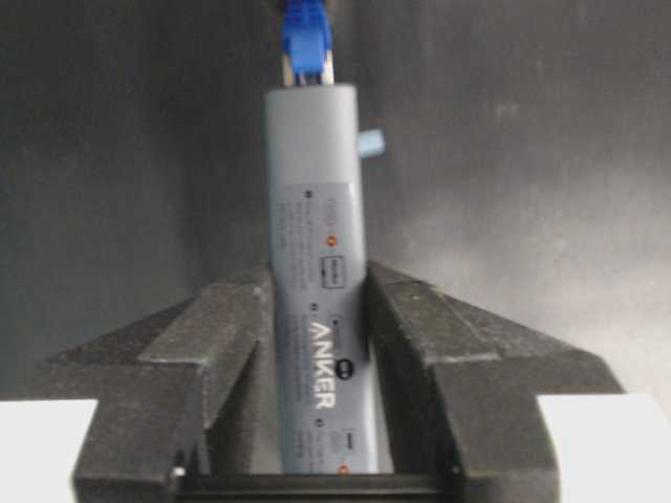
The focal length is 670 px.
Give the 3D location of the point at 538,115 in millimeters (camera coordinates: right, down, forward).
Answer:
(76, -46, 235)

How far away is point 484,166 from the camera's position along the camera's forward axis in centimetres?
23.8

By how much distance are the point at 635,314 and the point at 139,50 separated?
204 millimetres

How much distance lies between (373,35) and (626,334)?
140mm

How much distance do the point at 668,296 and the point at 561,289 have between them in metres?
0.04

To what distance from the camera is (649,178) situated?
23.2 cm

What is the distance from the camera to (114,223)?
25.3 cm

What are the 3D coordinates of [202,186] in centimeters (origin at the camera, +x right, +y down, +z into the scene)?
(-4.5, -2.3, 24.9)

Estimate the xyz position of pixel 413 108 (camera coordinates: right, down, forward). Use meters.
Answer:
(0.032, -0.050, 0.240)

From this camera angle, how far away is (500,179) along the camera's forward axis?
238 mm

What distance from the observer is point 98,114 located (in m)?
0.25

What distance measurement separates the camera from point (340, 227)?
0.15 meters

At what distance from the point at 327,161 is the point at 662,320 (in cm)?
15.1

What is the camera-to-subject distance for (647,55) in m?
0.23

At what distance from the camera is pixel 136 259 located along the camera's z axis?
252 mm

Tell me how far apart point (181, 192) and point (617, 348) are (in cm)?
16.7

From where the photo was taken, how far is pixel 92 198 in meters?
0.25

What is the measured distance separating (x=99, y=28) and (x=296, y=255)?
15.4cm
